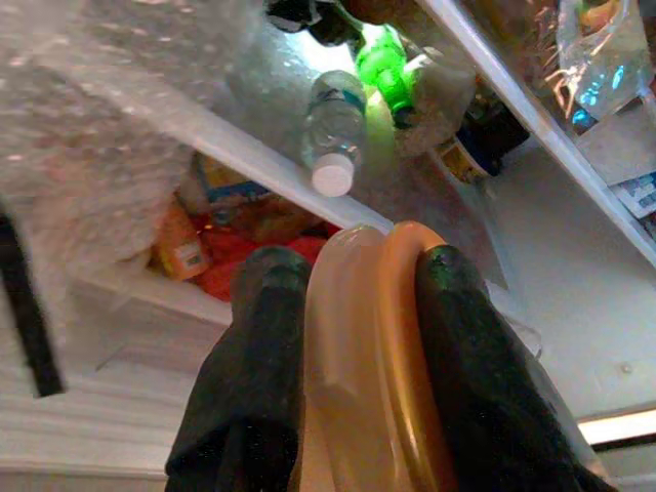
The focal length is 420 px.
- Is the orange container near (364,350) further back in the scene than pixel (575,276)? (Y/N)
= N
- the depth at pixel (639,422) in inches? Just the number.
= 16.6
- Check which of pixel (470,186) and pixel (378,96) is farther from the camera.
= pixel (470,186)
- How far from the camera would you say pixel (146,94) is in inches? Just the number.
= 6.9
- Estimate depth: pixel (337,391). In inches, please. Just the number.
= 2.7
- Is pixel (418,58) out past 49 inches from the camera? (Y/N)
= N
